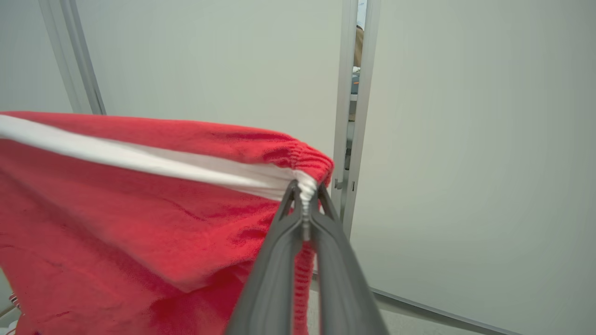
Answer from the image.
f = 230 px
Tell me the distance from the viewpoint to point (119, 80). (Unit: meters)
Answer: 0.821 m
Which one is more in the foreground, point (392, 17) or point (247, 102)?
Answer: Point (392, 17)
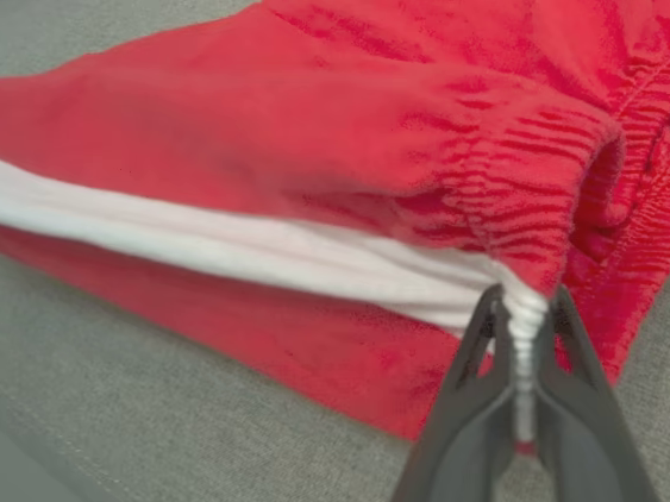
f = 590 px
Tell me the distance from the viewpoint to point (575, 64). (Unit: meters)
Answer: 0.179 m
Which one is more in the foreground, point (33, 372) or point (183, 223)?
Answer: Point (183, 223)
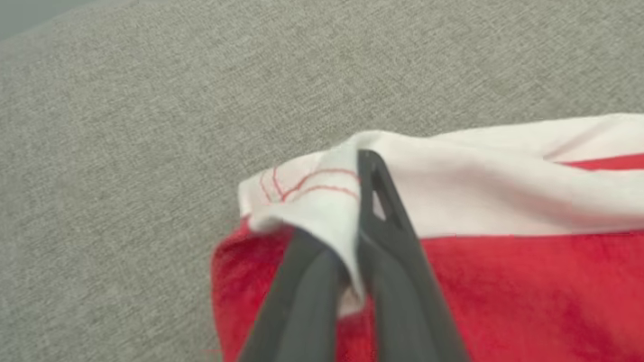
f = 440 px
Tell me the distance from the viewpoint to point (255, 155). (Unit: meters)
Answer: 0.159 m
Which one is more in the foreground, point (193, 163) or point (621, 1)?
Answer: Point (193, 163)
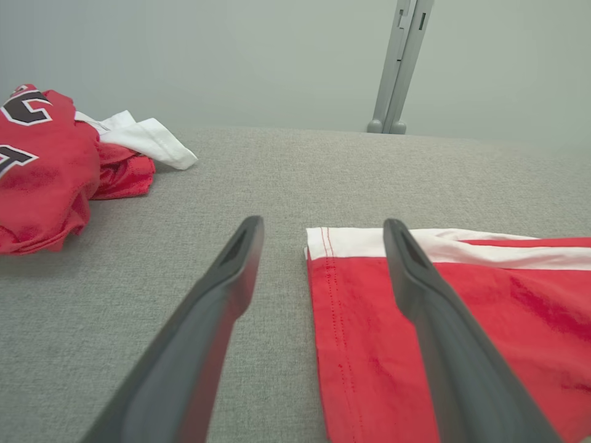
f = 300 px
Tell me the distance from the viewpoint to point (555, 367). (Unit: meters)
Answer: 0.171 m
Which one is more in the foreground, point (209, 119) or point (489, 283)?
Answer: Point (489, 283)
